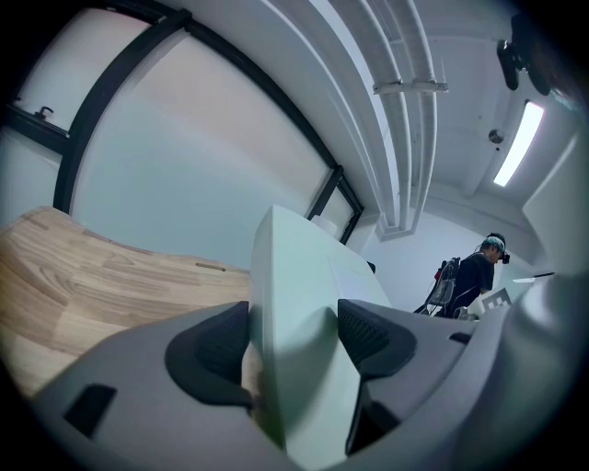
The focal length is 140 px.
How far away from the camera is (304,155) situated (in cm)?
103.1

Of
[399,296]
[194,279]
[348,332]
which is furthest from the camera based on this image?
[399,296]

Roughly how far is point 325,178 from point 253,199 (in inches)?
29.60

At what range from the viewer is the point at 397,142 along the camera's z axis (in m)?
0.792

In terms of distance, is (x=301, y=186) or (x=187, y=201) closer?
(x=187, y=201)

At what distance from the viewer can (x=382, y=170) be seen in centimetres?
122.6

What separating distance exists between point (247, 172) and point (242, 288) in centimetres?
69.4

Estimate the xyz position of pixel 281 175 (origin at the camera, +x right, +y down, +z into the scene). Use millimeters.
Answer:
(-99, -451, 977)

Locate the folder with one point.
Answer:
(294, 321)

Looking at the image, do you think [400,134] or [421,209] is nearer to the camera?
[400,134]

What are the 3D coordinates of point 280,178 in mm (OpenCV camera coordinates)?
(-106, -430, 980)

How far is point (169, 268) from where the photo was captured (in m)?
0.335

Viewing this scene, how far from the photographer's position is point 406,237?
2161 mm

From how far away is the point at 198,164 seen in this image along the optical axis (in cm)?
61.6

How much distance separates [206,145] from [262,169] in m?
0.379

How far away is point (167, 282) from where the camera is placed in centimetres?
28.4

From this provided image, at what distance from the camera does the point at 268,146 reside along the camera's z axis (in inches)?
32.55

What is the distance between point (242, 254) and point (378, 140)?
4.702 feet
